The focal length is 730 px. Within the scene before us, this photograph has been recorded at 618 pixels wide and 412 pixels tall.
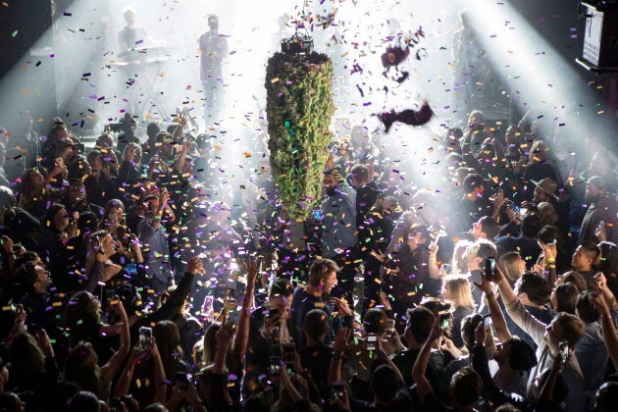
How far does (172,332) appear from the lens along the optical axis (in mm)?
4246

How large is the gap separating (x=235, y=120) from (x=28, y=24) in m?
4.02

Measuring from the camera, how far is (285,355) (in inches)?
159

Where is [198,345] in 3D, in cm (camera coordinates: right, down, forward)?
(-72, 91, 475)

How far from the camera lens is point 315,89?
217 inches

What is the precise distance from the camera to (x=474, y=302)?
5410mm

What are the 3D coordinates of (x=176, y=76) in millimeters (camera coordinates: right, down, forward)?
(-3445, -3368, 18859)

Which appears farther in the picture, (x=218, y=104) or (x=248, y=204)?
(x=218, y=104)

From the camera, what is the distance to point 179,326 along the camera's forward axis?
15.9ft

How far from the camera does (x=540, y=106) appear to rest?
42.9ft

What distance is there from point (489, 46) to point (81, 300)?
12155 mm

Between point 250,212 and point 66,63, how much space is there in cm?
925

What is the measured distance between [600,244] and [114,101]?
540 inches

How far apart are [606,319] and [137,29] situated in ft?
48.0

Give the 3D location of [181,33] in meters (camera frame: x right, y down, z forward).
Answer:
(-3.71, -5.03, 21.27)

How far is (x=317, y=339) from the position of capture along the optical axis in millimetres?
4402

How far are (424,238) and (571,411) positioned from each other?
2333 mm

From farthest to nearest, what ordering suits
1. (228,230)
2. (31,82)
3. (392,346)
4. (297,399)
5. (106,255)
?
(31,82) → (228,230) → (106,255) → (392,346) → (297,399)

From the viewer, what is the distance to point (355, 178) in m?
7.20

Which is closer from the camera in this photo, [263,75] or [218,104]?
[218,104]

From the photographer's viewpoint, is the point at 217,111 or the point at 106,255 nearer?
the point at 106,255

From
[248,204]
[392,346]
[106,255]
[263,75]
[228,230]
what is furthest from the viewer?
[263,75]

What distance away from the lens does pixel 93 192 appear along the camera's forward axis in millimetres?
7719
